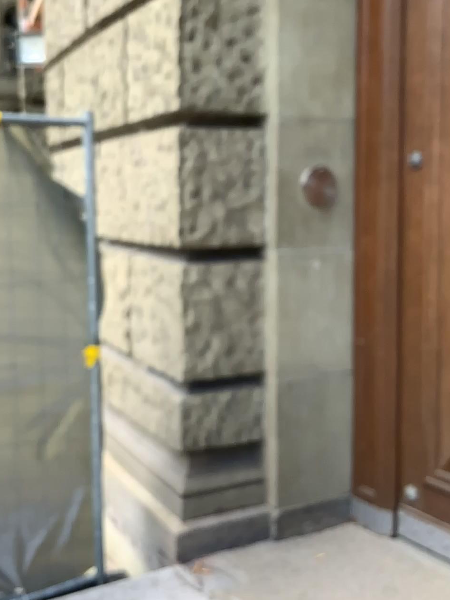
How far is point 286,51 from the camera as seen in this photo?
2.95 m

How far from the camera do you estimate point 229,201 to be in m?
2.94

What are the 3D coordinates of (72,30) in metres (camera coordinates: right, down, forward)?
(-0.79, -1.41, 3.93)

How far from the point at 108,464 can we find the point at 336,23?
80.1 inches

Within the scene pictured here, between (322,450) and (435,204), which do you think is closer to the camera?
(435,204)

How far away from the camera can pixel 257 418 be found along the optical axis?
10.3ft

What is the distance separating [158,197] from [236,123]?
0.42m

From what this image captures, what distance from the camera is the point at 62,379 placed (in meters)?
3.09

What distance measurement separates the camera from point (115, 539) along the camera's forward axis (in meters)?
3.14

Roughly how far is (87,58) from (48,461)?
75.2 inches

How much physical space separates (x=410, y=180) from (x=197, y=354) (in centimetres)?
104

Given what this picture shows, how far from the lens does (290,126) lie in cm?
299

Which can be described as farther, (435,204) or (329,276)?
(329,276)

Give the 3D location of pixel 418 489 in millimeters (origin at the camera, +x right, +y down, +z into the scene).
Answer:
(729, 714, 3026)

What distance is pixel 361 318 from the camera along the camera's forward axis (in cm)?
318

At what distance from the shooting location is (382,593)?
8.90ft

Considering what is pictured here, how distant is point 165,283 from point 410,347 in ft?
3.18

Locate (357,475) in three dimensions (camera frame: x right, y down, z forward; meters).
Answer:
(0.54, 0.71, 3.25)

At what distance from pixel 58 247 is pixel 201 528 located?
1.20 metres

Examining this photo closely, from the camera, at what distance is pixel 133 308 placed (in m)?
3.19
